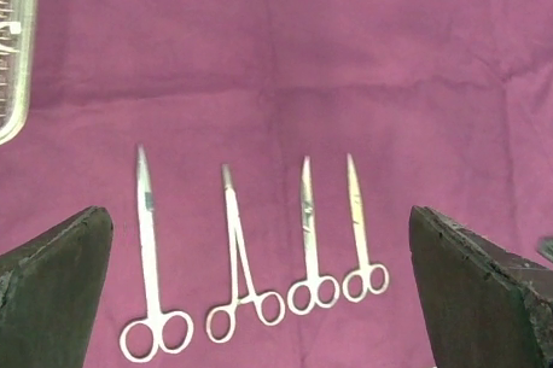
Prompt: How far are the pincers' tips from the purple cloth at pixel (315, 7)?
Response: 354 mm

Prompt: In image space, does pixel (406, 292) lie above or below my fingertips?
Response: below

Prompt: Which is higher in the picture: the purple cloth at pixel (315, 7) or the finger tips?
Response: the purple cloth at pixel (315, 7)

